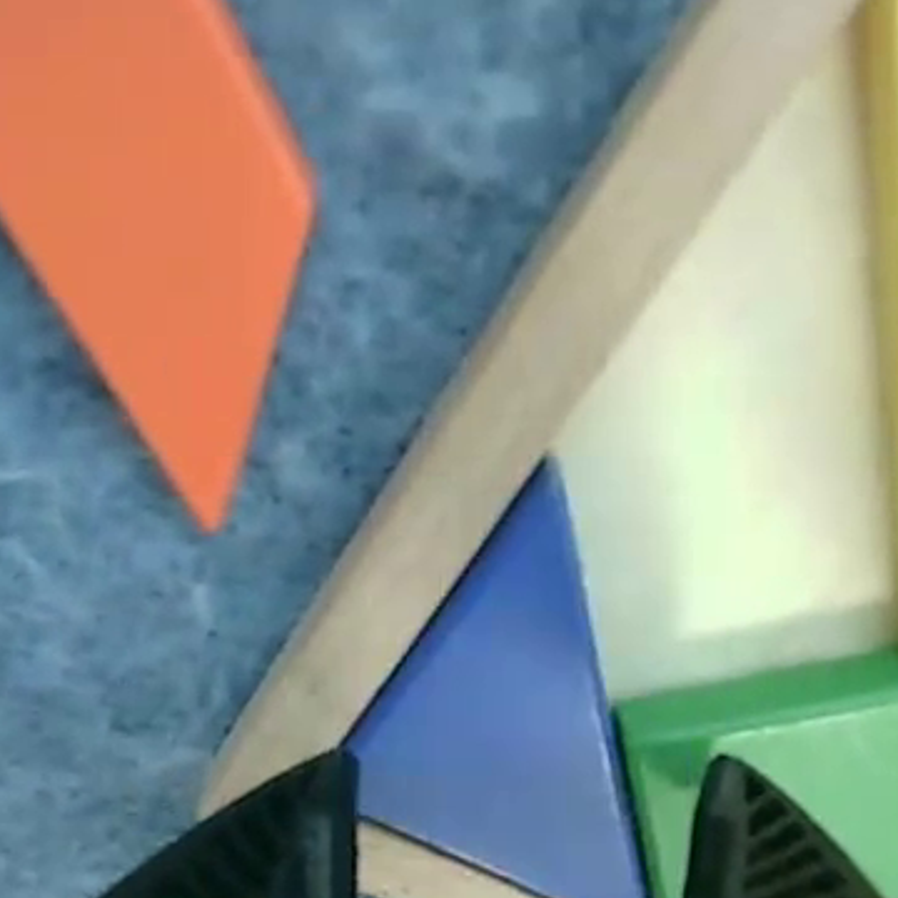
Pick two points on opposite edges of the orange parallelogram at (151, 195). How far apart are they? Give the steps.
Physical span ≈ 2.5 cm
Edge pixels: (31, 271), (282, 114)
Span in the image = √((282 - 31)² + (271 - 114)²) = 296 px
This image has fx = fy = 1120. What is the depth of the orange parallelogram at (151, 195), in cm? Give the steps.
Distance from the camera = focal length · physical span / span in the image = 1120 · 2.5 / 296 = 9.5 cm
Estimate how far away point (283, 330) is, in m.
0.109
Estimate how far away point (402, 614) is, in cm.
11.5
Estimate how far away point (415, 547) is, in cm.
11.1
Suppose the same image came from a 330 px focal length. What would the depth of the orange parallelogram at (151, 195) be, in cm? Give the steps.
Distance from the camera = focal length · physical span / span in the image = 330 · 2.5 / 296 = 2.8 cm
